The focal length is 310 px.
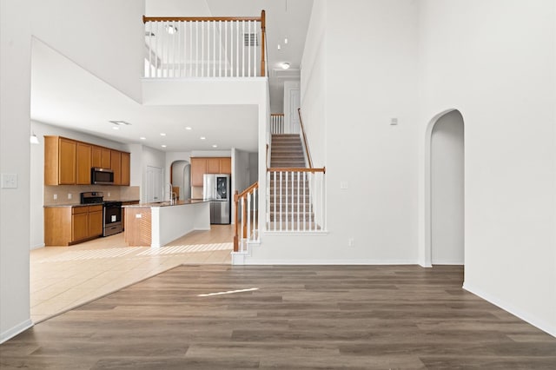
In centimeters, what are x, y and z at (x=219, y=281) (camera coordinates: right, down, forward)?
(-72, 119, 376)

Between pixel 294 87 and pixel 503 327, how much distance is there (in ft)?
28.8

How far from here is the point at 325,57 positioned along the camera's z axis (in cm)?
475

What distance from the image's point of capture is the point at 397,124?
469cm

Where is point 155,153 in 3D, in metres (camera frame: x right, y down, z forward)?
(-4.21, -1.09, 10.45)

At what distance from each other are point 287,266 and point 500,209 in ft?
8.93

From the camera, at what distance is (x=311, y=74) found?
663 centimetres

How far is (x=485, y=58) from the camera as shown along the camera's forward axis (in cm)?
324

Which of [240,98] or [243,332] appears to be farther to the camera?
[240,98]

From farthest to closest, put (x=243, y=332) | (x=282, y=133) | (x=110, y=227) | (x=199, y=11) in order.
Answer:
(x=282, y=133), (x=110, y=227), (x=199, y=11), (x=243, y=332)

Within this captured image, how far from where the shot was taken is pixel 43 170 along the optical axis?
633 cm

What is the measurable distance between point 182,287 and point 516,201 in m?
3.54

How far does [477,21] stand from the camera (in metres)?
3.36

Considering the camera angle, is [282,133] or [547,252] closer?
[547,252]

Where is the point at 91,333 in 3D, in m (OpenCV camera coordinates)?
(-1.47, 1.17, 2.40)

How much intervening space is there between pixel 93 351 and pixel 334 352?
67.0 inches

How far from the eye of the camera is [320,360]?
6.68 ft

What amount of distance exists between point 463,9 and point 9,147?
4790mm

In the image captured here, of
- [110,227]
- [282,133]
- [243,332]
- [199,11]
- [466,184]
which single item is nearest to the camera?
[243,332]

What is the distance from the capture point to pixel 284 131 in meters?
10.1

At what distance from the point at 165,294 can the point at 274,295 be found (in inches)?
47.1

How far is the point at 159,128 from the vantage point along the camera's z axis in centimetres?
671
